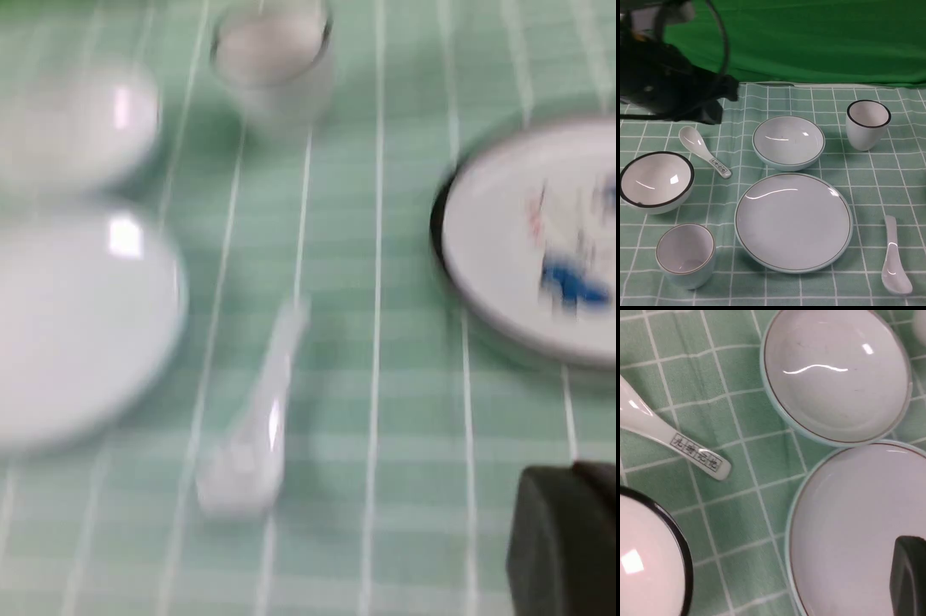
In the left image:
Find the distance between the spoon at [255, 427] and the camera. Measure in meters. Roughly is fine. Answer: ~0.41 m.
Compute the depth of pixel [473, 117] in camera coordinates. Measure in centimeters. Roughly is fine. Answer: ~51 cm.
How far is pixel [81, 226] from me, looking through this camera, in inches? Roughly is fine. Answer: ~20 in.
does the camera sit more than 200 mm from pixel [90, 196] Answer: Yes.
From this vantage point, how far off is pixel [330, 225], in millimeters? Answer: ~481 mm.
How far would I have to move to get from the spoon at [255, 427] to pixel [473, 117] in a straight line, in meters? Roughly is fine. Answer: ~0.25 m.
